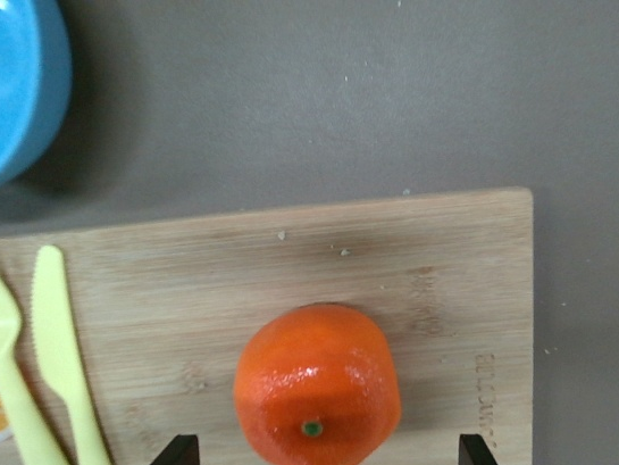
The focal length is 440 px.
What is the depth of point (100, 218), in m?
0.222
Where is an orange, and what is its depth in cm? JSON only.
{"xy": [315, 387], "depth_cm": 17.1}
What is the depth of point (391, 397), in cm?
18.2
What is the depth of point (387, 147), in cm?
21.8
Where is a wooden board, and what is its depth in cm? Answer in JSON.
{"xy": [170, 296], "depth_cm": 21.7}
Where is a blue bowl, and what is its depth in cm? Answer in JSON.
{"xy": [34, 19], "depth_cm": 15.1}
